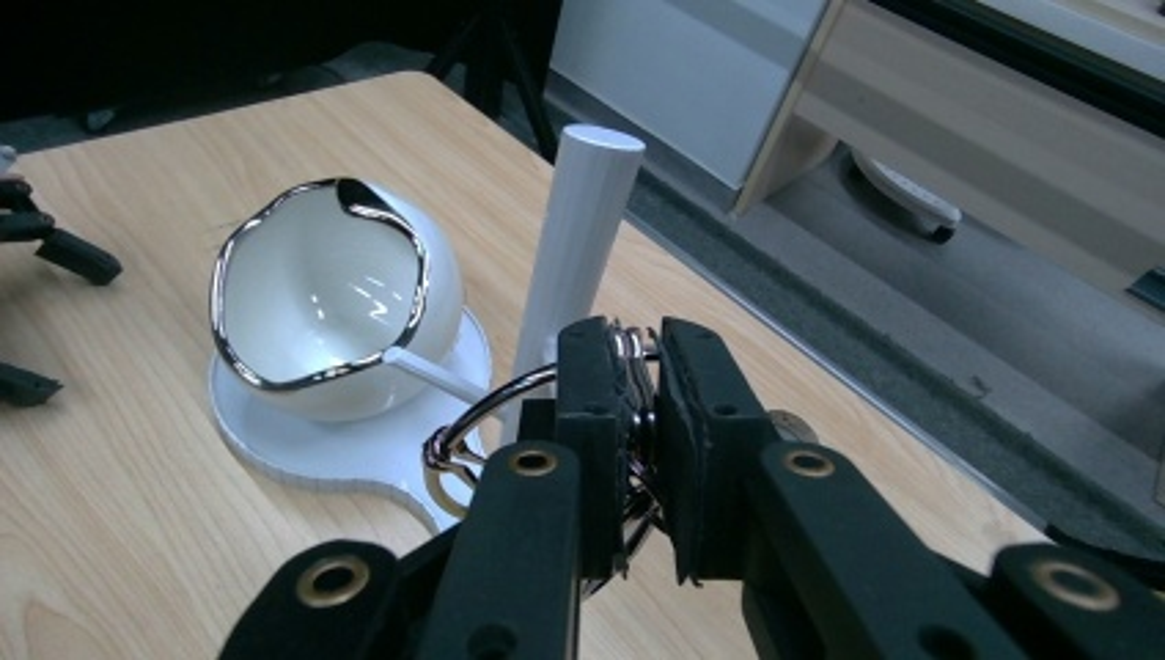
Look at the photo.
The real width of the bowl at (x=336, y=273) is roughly 0.130 meters.
